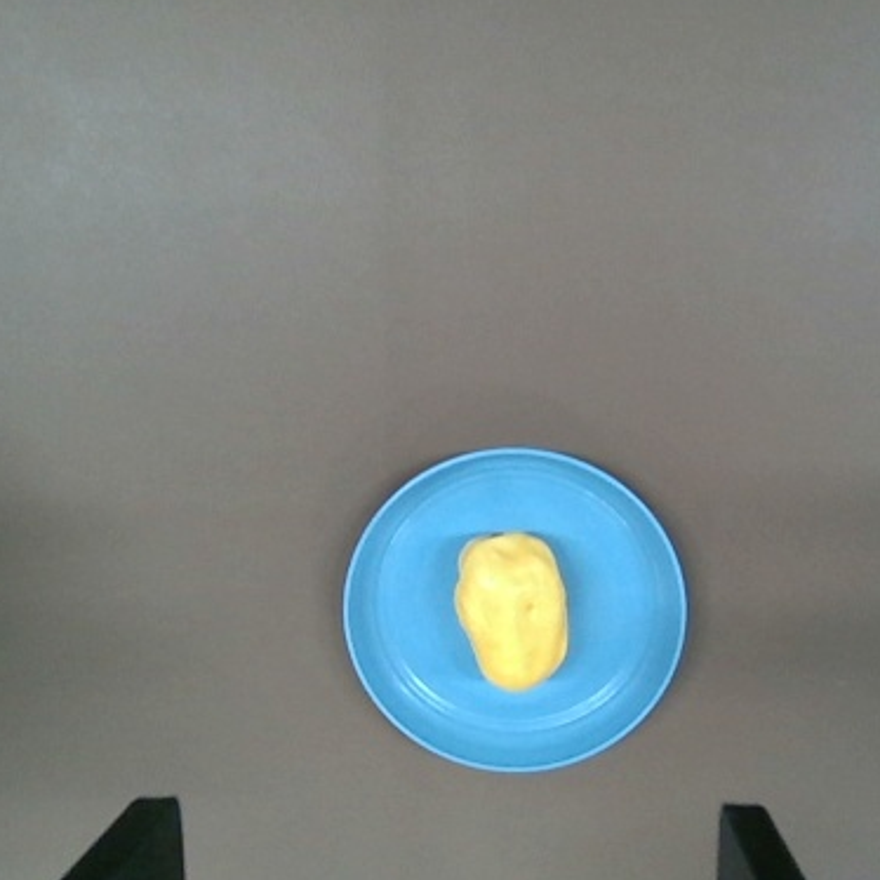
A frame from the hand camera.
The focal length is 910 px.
- Is the plate seen at (620, 565) more than 30 cm wide, edge to edge? True or false?
- false
